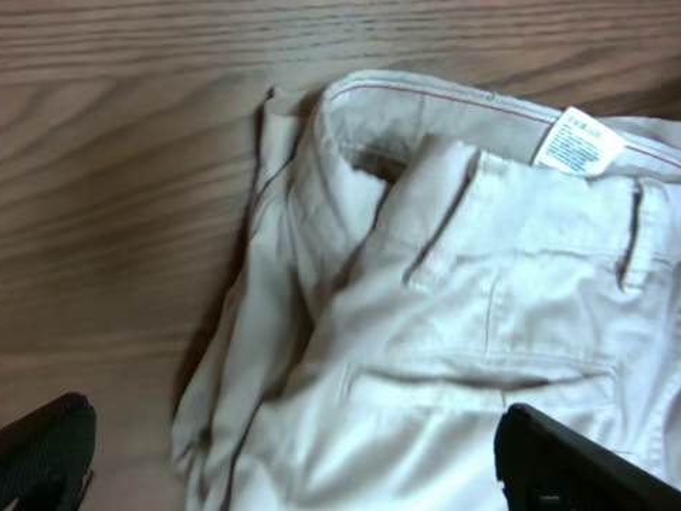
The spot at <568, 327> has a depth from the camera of 24 cm.
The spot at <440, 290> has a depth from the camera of 21 cm.
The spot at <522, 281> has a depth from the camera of 23 cm.
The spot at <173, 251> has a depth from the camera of 22 cm.
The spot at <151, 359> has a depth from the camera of 23 cm.
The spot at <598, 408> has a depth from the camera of 25 cm.
